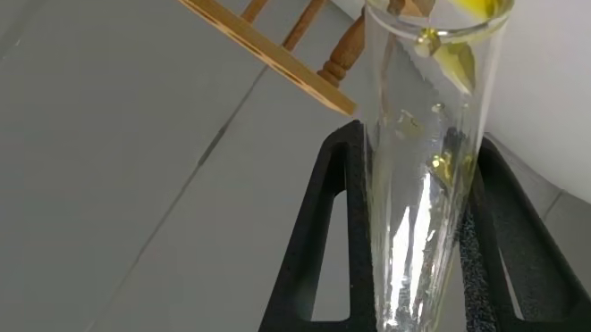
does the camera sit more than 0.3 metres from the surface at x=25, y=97 Yes
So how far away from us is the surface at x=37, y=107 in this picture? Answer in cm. 50.3 centimetres
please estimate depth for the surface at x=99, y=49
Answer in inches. 19.8 inches
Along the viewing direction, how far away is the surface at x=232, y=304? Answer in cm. 62.4 centimetres
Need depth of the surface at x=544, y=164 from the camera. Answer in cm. 60.7 centimetres
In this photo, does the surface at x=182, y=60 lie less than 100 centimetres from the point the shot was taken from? Yes
